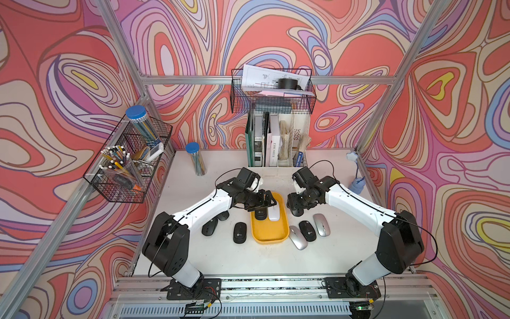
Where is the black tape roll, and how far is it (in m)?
(283, 84), 0.840 m
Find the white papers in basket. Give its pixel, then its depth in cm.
(253, 77), 86.9 cm
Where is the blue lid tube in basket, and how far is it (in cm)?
(137, 115), 70.6 cm
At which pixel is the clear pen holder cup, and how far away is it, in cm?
(117, 162), 58.1 cm
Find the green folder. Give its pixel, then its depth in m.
(250, 134), 0.883 m
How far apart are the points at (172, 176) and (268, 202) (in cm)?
67.6
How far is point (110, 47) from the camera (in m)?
0.748
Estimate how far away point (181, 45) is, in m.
0.818
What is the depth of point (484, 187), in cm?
57.1
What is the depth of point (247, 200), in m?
0.717
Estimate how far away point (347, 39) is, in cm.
80.9
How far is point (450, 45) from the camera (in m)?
0.666
